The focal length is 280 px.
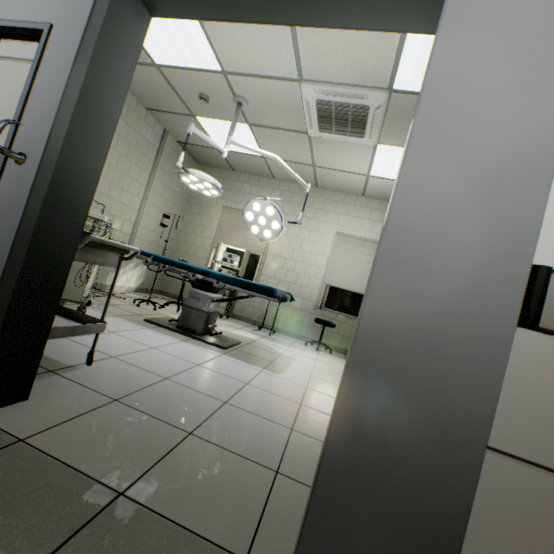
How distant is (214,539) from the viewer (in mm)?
946

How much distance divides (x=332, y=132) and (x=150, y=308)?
154 inches

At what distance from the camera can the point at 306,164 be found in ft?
17.2

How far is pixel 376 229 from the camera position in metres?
5.79

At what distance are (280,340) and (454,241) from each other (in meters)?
4.52

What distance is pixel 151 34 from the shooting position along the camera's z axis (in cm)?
317

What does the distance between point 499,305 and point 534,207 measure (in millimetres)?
294

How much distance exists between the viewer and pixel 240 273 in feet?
19.0

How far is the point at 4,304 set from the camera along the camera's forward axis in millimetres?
1176

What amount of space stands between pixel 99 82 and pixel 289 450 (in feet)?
7.09

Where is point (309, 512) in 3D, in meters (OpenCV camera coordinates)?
(0.09, 0.69, 0.81)

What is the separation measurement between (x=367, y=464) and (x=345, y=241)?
5.36 meters

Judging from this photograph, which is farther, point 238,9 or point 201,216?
point 201,216

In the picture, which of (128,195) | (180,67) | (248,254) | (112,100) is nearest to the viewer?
(112,100)

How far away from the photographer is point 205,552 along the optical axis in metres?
0.89

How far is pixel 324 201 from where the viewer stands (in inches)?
239

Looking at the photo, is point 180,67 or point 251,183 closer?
point 180,67

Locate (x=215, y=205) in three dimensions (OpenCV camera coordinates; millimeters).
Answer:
(-1477, -1704, 6609)

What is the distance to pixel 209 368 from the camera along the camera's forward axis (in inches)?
102

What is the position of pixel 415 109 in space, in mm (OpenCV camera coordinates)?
(437, -527, 871)

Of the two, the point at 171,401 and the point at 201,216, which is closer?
the point at 171,401

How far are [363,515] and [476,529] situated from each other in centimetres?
33

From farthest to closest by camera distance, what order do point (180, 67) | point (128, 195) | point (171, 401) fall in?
point (128, 195)
point (180, 67)
point (171, 401)
